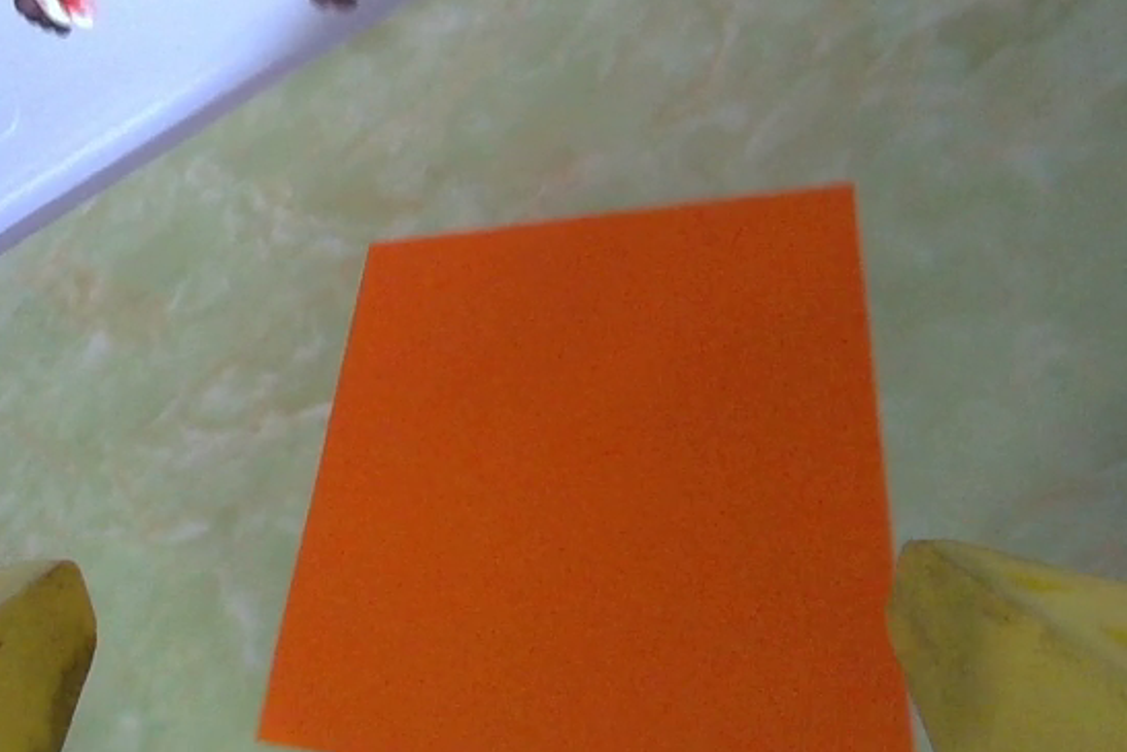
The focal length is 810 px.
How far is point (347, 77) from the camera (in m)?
0.43
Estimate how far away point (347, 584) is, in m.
0.28
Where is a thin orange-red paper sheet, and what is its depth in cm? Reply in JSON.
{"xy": [598, 532], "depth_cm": 25.5}
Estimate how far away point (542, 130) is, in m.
0.35
